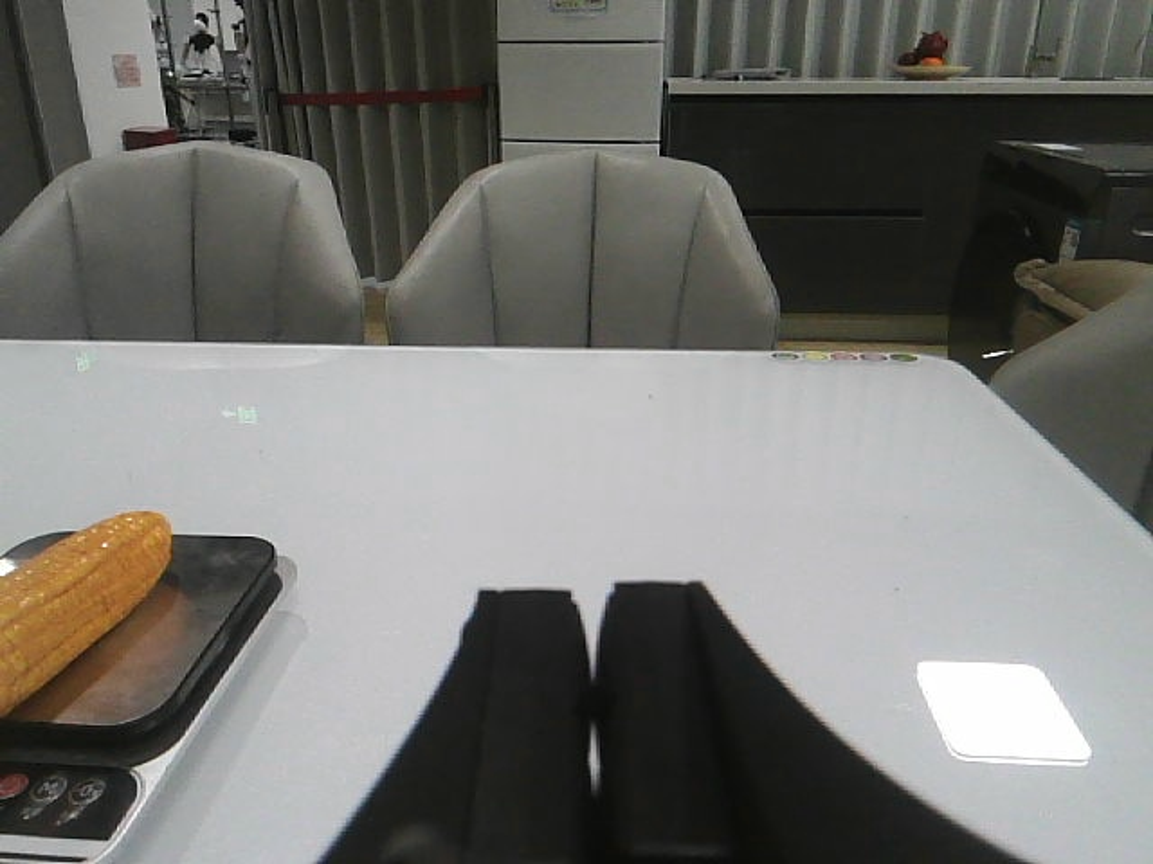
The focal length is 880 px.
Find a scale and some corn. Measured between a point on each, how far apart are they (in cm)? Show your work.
Scale: at (90, 747), depth: about 33.8 cm
Corn: at (81, 585), depth: about 36.5 cm
Gap in the image plane: about 5.9 cm
Depth gap = 36.5 - 33.8 = 2.7 cm
Straight-line distance = sqrt(gap in the image plane^2 + depth gap^2) = sqrt(5.9^2 + 2.7^2) = 6.5 cm
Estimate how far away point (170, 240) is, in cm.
120.0
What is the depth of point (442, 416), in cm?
73.2
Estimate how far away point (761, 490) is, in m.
0.608
